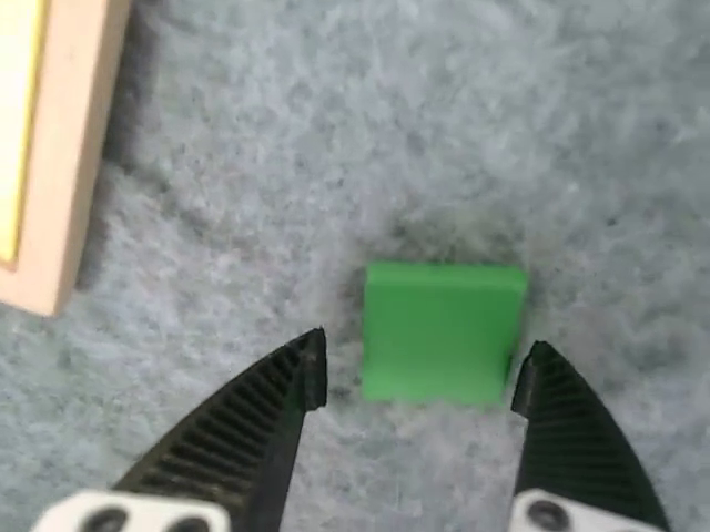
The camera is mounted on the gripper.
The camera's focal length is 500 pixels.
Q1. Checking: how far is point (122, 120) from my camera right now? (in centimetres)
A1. 10.3 centimetres

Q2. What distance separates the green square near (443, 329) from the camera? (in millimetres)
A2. 114 millimetres

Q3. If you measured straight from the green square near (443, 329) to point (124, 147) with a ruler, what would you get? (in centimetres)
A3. 7.9 centimetres

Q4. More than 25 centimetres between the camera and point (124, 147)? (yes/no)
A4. no

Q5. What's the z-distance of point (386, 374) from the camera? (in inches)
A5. 4.8 inches

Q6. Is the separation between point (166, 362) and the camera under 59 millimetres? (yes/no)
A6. no

